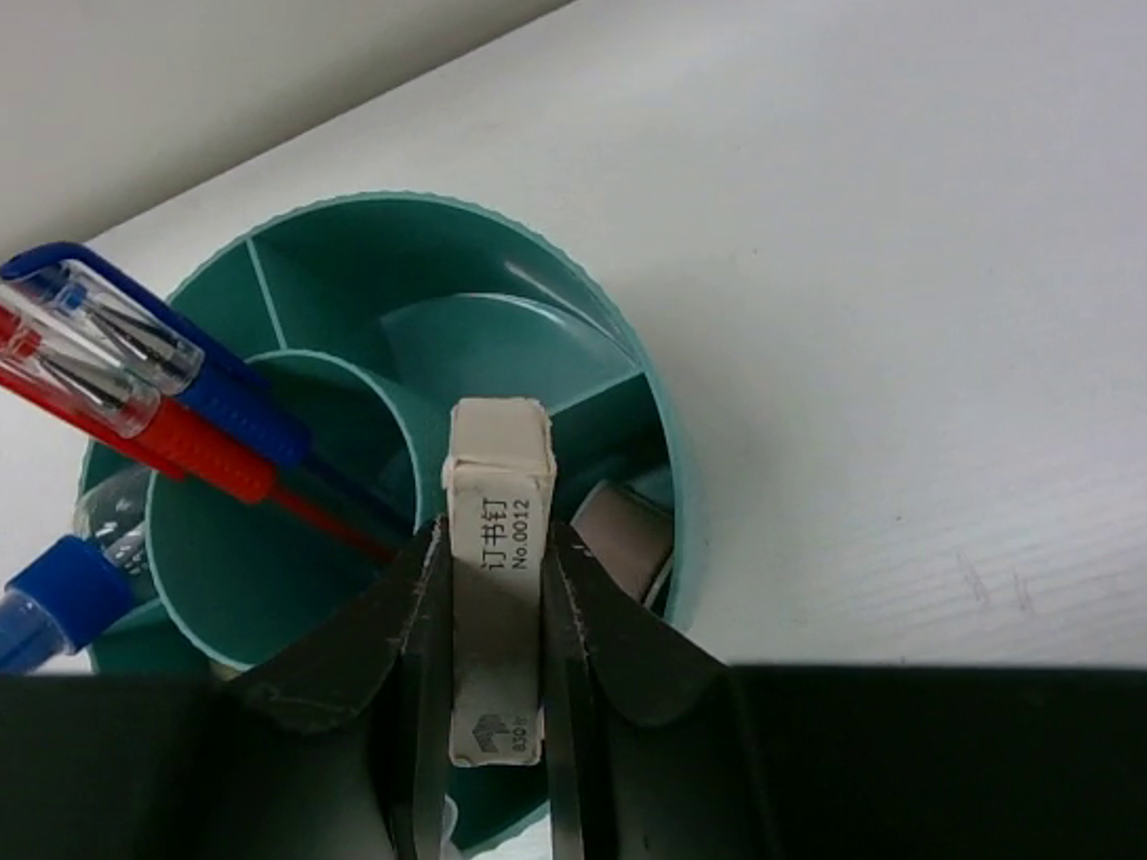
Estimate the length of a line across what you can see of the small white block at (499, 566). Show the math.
True size ~ 5.8 cm
Edge pixels: (499, 399), (499, 764)
Size in the image = 764 - 399 = 365 px
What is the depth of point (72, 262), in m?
0.142
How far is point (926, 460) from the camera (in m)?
0.230
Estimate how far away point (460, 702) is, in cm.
12.9
